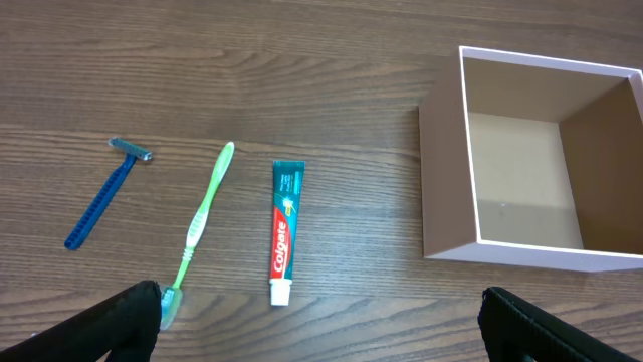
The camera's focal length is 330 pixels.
Where along the depth axis is the blue razor, counting from the camera (cm)?
33.1
Where along the depth axis is the toothpaste tube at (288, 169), counting from the camera (cm)?
34.6
Where along the depth axis is the green toothbrush, counting from the camera (cm)?
29.6
is the gripper right of the green toothbrush
Answer yes or no.
yes
